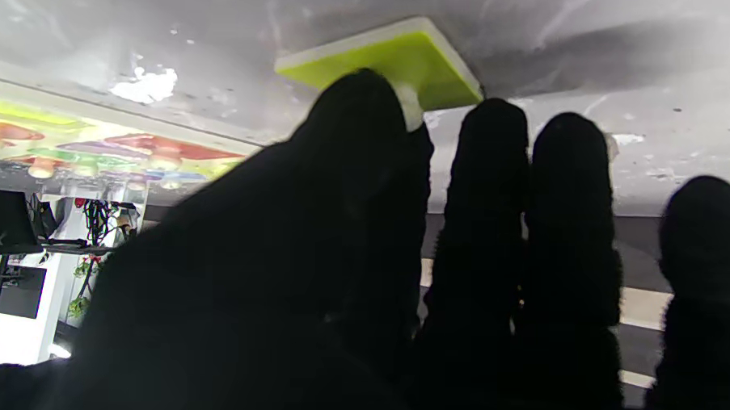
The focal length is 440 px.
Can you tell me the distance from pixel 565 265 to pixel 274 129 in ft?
0.420

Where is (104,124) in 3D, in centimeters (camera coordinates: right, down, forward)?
(-10.3, -3.3, 19.0)

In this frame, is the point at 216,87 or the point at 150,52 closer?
the point at 150,52

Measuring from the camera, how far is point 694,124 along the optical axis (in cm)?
12.7

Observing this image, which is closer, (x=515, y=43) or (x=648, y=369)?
(x=515, y=43)

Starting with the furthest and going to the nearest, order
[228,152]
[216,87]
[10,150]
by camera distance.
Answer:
[10,150]
[228,152]
[216,87]

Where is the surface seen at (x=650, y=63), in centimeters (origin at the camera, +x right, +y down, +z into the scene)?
(6.5, -3.2, 9.0)

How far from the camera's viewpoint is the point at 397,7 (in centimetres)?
8.1

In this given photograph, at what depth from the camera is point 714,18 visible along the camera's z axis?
0.071 m

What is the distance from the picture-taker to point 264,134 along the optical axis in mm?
196

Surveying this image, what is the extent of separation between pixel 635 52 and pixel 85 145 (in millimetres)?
257

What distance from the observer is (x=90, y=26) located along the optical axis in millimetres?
106

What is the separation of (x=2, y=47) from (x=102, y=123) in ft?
0.203

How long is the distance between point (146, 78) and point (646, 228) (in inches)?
17.76

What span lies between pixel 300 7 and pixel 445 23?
29 mm

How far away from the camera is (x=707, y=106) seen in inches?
4.37

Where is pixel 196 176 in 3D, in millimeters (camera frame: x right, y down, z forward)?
(-118, -22, 330)

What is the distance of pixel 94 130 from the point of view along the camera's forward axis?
204 mm

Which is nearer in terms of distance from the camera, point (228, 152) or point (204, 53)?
point (204, 53)

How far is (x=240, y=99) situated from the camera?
5.87 inches

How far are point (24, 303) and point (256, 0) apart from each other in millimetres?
3213

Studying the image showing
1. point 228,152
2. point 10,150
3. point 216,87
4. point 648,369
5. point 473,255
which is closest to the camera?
point 473,255

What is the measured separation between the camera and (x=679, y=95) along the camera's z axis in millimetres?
106
